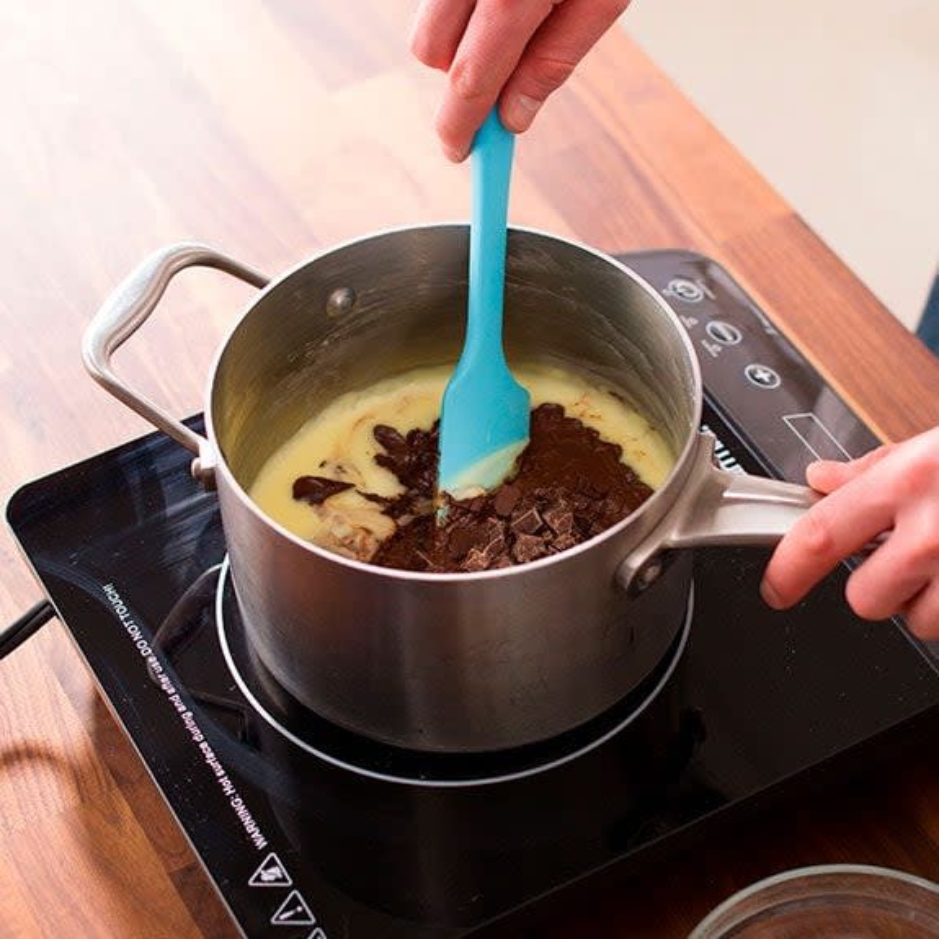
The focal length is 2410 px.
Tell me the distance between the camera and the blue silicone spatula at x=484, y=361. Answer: 36.6 inches
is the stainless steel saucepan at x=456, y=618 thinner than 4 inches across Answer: no
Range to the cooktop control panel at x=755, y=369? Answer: 39.7 inches
